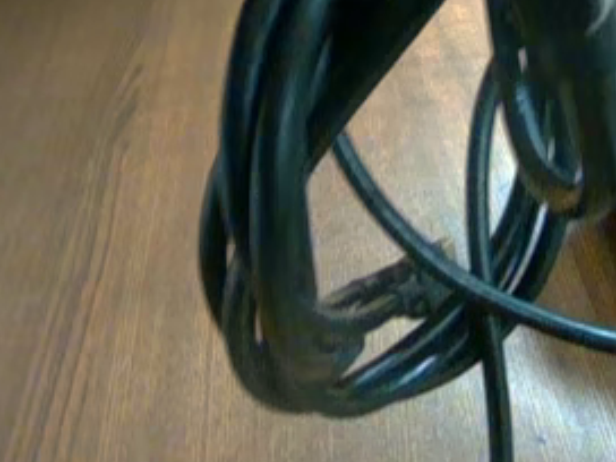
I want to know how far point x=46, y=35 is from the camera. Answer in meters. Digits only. 0.651
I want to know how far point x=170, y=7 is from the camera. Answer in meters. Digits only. 0.649
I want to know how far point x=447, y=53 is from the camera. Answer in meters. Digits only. 0.550
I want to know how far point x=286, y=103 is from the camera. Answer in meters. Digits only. 0.093
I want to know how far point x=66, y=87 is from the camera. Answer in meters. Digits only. 0.594
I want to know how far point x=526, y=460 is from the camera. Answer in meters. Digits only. 0.346
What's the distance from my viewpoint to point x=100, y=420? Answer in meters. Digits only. 0.395
